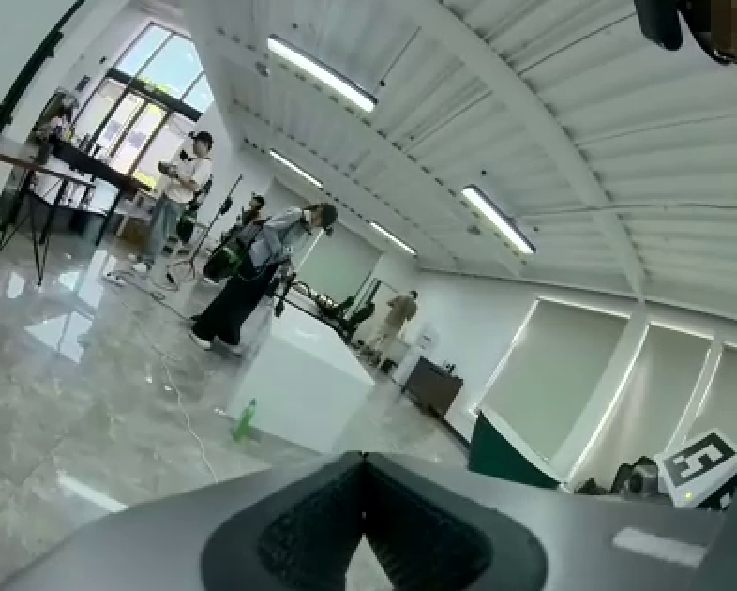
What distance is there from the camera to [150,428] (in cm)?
94.7

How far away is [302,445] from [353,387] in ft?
1.601

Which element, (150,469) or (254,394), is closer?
(150,469)

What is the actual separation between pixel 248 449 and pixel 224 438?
136mm

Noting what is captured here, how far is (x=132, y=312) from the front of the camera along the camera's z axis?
176.7 cm

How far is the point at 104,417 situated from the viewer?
2.663 ft

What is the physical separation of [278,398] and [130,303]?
5.162 ft

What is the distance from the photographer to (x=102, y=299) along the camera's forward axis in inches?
63.33

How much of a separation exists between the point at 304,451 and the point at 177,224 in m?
2.926

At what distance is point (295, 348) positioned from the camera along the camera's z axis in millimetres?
1492

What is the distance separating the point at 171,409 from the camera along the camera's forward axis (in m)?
1.152

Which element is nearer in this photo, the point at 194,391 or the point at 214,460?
the point at 214,460

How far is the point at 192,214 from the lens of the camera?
3.015m

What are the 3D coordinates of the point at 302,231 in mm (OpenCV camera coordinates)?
(-542, -536, 2302)

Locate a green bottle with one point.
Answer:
(246, 421)

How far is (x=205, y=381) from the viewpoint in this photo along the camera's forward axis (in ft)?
5.254

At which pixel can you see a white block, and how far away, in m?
[297,387], 1.517 m

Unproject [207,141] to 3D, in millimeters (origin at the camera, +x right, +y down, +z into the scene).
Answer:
(-1852, -1829, 2840)
